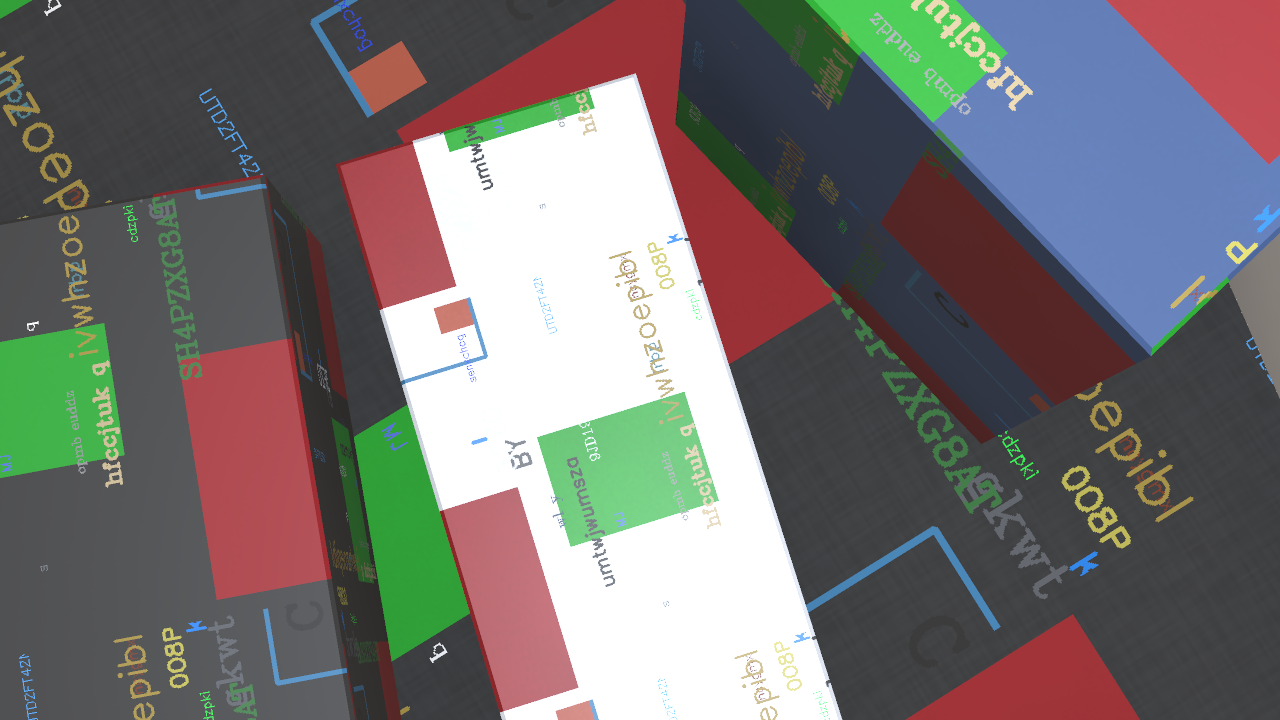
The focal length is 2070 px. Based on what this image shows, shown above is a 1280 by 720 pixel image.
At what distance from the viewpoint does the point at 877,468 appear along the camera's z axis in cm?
46.6

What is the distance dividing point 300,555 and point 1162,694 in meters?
0.197

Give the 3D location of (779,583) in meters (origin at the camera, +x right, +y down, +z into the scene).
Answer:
(0.026, 0.042, 0.386)

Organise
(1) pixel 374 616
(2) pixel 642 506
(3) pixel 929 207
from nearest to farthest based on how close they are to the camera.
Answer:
(3) pixel 929 207 → (2) pixel 642 506 → (1) pixel 374 616

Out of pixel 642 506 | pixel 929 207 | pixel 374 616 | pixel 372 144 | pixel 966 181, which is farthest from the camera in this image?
pixel 372 144

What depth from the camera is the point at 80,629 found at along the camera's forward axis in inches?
15.18

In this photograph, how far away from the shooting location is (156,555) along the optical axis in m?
0.387

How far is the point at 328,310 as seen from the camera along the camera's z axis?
461 mm

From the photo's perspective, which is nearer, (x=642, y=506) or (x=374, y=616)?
(x=642, y=506)

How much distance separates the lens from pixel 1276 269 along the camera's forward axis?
0.440 metres

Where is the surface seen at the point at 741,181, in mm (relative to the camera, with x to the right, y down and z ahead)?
(23, -40, 463)

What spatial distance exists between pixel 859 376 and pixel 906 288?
0.198ft

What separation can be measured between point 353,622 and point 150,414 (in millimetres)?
57

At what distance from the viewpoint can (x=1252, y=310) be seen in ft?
1.520

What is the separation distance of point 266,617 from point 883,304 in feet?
0.477

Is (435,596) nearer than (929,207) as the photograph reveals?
No

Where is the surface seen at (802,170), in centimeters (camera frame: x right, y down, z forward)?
(3.2, -3.7, 40.7)

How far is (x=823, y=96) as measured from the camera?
354 mm

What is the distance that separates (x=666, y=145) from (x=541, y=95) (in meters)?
0.031

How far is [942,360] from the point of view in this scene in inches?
17.06

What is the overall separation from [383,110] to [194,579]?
0.442ft

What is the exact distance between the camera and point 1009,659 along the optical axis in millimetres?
460
